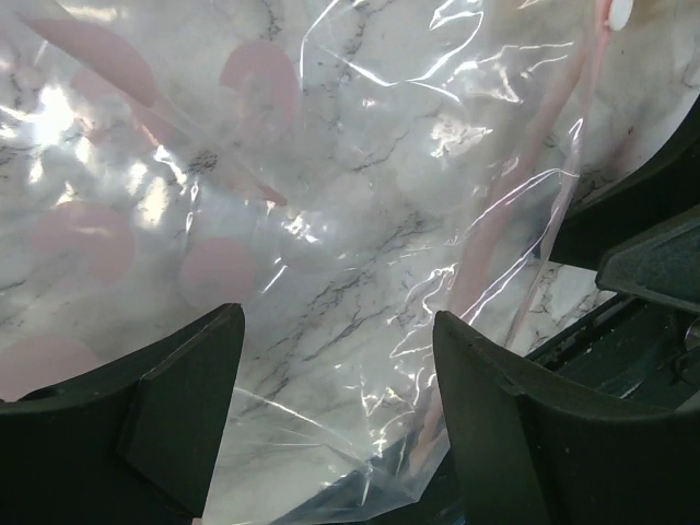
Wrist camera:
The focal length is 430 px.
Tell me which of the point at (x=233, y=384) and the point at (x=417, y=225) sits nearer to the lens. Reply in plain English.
Comparing the point at (x=233, y=384) with the point at (x=417, y=225), the nearer to the camera is the point at (x=233, y=384).

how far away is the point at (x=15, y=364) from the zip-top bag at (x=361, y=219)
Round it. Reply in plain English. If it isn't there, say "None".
The estimated distance from the point at (x=15, y=364) to the zip-top bag at (x=361, y=219) is 5 inches.

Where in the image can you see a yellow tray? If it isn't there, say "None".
None

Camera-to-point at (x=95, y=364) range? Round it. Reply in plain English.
The point at (x=95, y=364) lies at roughly 6 inches from the camera.

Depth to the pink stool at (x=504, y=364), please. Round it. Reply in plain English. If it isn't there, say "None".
None

